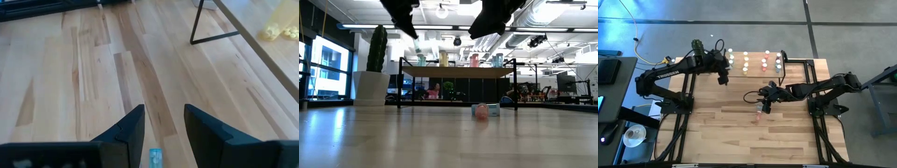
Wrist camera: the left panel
Q: how far is the bluish bottle located at (154, 156) in front of gripper along the direction its pointing
Answer in inches. Roughly is fine. Answer in JSON.
A: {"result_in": 4}
Q: Where do I need to move, side to side and up and down, to be pointing at the bluish bottle located at (154, 156)? Answer in inches. Roughly is fine. Answer in JSON. Count right and up as positive.
A: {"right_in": 0, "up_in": -6}
